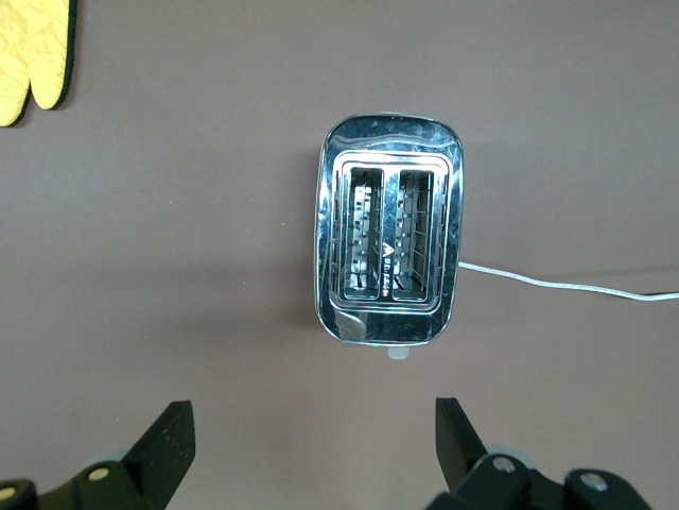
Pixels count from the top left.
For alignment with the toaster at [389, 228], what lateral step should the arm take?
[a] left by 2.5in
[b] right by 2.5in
[b]
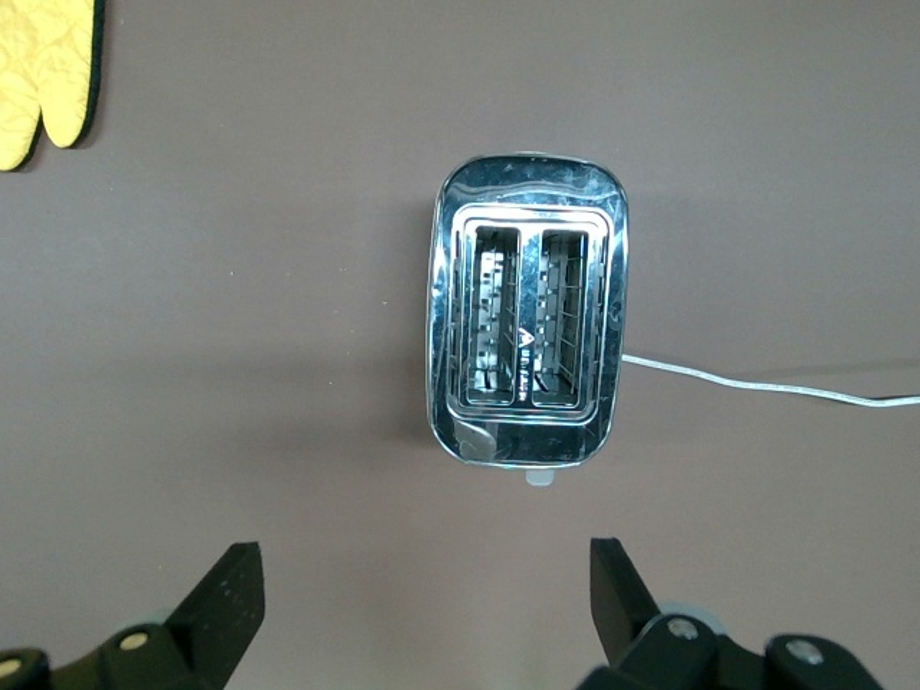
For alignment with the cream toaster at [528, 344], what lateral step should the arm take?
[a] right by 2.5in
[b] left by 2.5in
[a]
